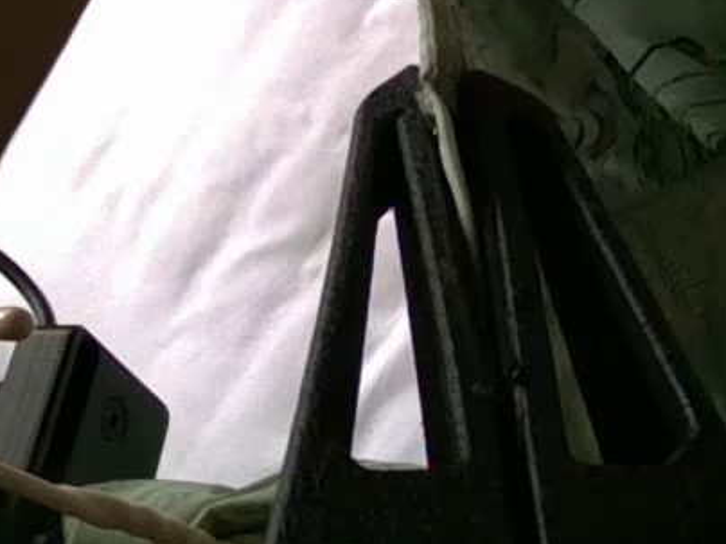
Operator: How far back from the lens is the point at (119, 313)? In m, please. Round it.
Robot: Maybe 0.71 metres.
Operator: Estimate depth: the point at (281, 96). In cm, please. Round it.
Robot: Depth: 67 centimetres.
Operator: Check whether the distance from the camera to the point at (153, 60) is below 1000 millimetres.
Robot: Yes.
